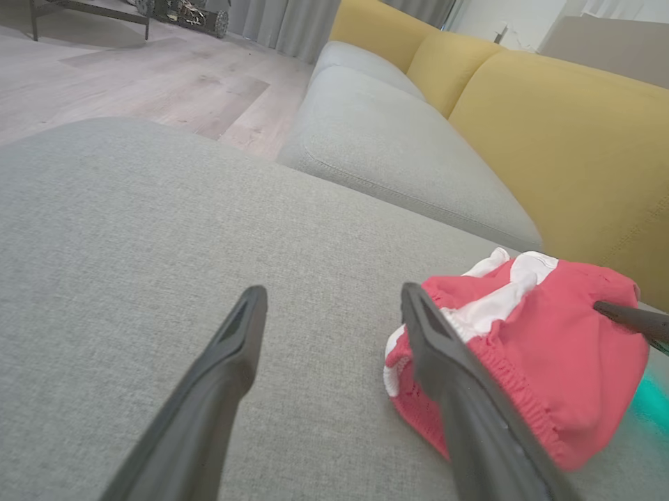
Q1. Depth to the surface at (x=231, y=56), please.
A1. approximately 243.1 centimeters

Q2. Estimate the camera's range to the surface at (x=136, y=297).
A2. approximately 19.4 centimeters

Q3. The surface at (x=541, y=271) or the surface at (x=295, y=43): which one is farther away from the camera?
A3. the surface at (x=295, y=43)

